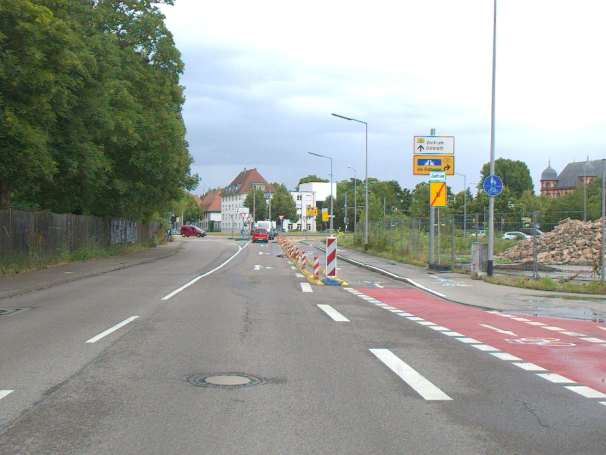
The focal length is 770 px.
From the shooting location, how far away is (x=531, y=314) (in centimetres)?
1452

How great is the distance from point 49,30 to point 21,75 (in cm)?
168

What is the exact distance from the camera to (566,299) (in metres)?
17.6

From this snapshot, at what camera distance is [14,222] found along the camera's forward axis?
25628 mm

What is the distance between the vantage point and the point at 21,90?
18.2m

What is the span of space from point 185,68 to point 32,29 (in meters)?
22.1

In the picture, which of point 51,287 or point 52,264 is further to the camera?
point 52,264

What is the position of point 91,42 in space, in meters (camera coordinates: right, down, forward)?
(-7.22, -6.01, 25.94)

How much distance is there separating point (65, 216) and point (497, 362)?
26716 millimetres

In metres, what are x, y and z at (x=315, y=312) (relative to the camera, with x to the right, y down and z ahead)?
(0.22, 1.43, 13.67)

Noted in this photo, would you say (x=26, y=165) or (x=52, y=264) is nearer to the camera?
(x=26, y=165)

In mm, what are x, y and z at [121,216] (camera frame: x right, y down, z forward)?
(-10673, -617, 44957)

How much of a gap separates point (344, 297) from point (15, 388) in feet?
35.6

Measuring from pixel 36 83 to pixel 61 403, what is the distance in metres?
13.5

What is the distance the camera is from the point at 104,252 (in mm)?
36404

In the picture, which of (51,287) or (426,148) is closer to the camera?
(51,287)

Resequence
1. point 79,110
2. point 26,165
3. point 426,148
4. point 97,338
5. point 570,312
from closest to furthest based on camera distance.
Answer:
point 97,338 → point 570,312 → point 26,165 → point 79,110 → point 426,148

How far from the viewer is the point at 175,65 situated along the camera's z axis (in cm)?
4096

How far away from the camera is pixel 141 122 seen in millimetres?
36769

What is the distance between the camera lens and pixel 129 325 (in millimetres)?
11379

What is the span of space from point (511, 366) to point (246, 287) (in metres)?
10.7

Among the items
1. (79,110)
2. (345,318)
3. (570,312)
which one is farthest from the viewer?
(79,110)

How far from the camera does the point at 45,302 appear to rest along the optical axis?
15.2m
